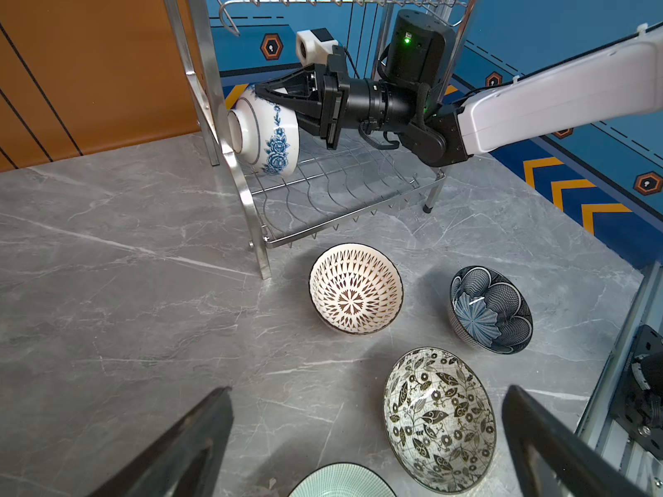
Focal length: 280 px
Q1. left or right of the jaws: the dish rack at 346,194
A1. left

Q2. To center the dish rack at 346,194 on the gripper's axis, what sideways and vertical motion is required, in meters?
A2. left by 0.042 meters, then down by 0.062 meters

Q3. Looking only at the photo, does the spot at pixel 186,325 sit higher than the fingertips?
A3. yes

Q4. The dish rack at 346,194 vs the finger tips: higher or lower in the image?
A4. higher

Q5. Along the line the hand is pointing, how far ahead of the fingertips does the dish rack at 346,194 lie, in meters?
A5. about 0.421 meters

